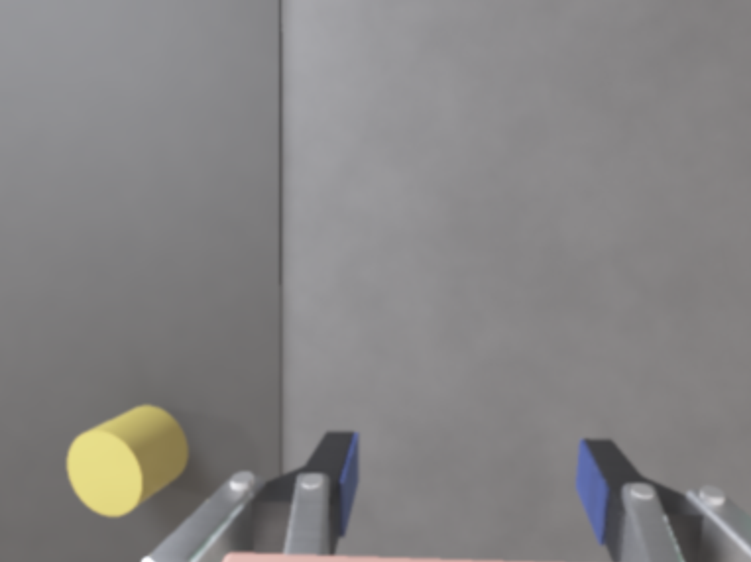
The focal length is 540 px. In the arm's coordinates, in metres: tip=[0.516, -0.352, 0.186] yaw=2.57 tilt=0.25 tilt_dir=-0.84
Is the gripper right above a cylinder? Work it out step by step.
Cylinder: pixel (126, 460)
Spot straight below the gripper: (521, 324)
Gap right in the image ≈ -0.226 m
Gap up in the image ≈ -0.093 m
Image right, in the arm's axes = (cos(yaw), sin(yaw)) = (cos(2.57), sin(2.57)) = (-0.841, 0.541)
Image up, in the arm's axes = (-sin(yaw), cos(yaw)) = (-0.541, -0.841)
Move = gap right × image right + gap up × image up = -0.226 × (-0.841, 0.541) + (-0.093) × (-0.541, -0.841) = (0.240, -0.044) m
New position = tip + move = (0.516, -0.352) + (0.240, -0.044) = (0.756, -0.396) m
Length of the move = √(0.240² + (-0.044)²) = 0.244 m
Lined up (within 0.02 m)? 0.244 ≥ 0.02, so no
